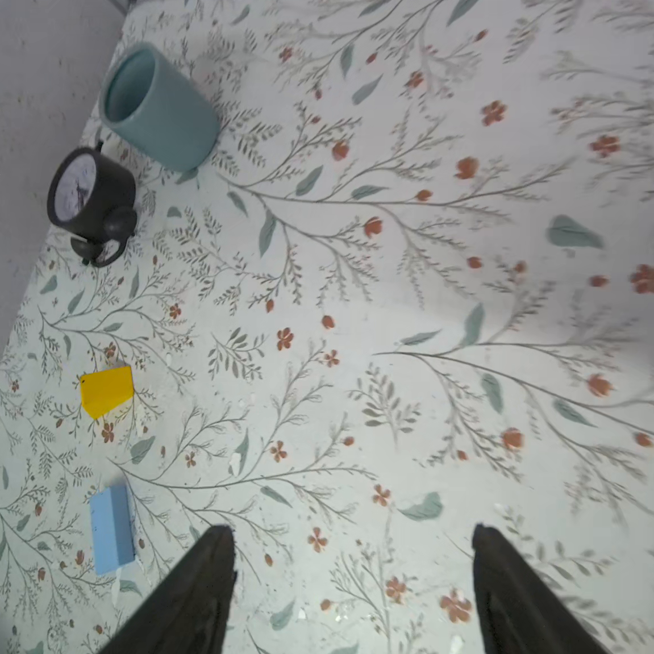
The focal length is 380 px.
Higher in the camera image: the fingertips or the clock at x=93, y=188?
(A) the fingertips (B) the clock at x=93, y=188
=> B
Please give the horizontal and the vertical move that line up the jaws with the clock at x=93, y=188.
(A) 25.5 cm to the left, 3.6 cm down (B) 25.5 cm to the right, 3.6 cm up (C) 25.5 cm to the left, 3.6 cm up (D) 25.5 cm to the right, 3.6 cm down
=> C
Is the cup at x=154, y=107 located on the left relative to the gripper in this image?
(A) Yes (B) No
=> A
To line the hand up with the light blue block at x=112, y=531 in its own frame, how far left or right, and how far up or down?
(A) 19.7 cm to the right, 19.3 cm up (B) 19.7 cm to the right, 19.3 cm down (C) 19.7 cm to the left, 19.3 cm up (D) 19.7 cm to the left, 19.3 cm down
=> D
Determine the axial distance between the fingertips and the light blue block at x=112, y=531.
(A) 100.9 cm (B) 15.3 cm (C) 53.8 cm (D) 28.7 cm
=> B
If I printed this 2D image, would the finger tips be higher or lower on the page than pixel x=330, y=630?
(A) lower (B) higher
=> B
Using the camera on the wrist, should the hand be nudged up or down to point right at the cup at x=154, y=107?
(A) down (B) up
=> B
